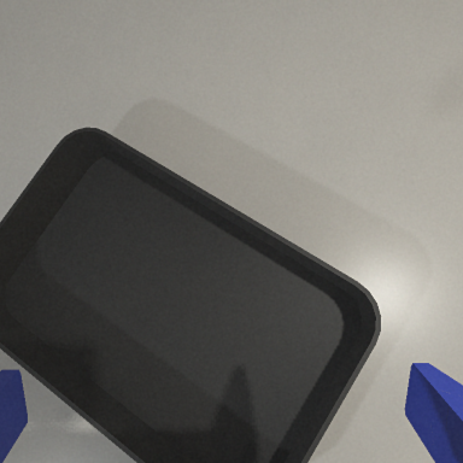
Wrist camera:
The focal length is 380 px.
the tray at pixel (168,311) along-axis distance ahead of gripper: 16.6 cm
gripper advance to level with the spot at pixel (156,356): 15.3 cm
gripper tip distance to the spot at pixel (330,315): 17.6 cm
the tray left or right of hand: Left
